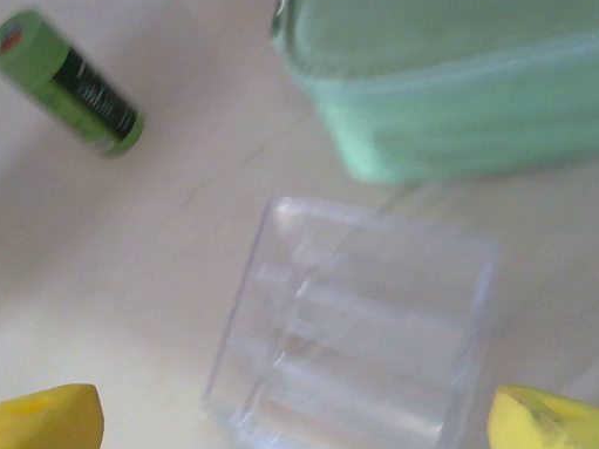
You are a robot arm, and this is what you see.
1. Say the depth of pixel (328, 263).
Depth: 26.4 cm.
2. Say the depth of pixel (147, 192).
Depth: 34.4 cm.
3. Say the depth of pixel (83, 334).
Depth: 30.5 cm.
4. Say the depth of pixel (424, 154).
Depth: 23.9 cm.
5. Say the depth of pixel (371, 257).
Depth: 25.7 cm.
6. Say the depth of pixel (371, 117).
Depth: 22.1 cm.
